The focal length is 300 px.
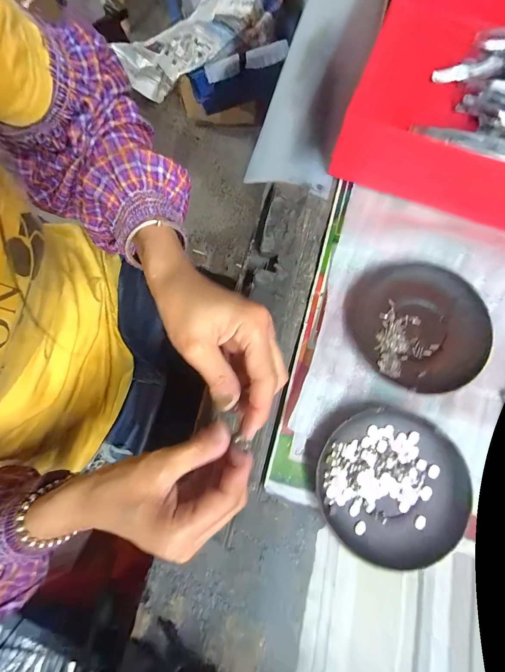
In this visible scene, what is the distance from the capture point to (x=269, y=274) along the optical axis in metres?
0.282

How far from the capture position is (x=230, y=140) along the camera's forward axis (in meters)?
1.051

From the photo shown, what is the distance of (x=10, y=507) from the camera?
0.215m

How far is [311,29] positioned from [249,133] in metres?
0.753

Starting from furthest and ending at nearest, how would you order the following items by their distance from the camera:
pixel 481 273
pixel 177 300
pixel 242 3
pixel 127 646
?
pixel 242 3
pixel 481 273
pixel 127 646
pixel 177 300

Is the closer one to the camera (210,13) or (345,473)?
(345,473)

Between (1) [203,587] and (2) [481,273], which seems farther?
(2) [481,273]

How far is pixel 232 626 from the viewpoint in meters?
0.238

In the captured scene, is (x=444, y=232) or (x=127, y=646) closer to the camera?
(x=127, y=646)

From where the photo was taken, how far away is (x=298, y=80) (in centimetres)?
36.7

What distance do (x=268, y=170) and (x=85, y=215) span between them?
0.191 meters

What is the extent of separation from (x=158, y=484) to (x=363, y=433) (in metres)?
0.166

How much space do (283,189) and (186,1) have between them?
104.3 cm

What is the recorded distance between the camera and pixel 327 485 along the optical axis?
0.807ft

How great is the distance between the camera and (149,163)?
0.243 m

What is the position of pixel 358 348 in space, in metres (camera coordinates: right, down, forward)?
(0.097, 0.012, 0.275)

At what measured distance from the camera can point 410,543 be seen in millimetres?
237

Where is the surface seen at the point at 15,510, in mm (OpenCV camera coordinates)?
(-166, 122, 212)

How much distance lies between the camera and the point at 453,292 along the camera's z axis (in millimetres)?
279

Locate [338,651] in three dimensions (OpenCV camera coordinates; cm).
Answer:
(6.5, 24.1, 23.0)

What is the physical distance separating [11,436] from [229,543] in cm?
23.5

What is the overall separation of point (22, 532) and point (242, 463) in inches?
6.16

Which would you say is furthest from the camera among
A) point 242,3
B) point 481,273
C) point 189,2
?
point 189,2
